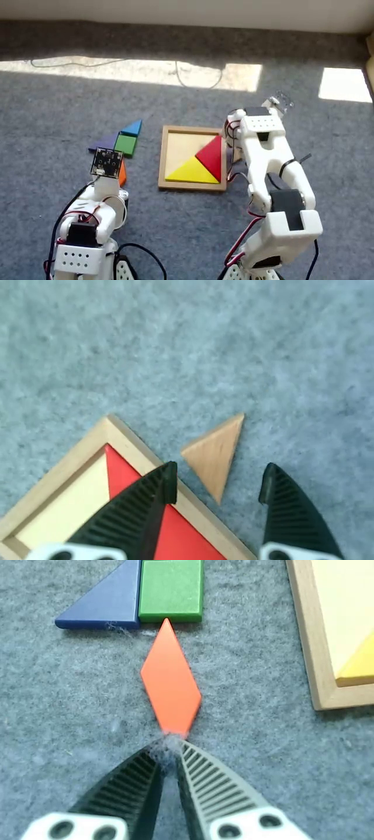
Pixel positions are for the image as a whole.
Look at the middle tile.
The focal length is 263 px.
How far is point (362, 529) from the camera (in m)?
0.135
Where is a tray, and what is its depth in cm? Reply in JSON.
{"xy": [59, 478], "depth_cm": 14.1}
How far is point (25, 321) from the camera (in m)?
0.126
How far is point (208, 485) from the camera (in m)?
0.129
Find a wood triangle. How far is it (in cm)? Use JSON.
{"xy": [215, 451], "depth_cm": 12.3}
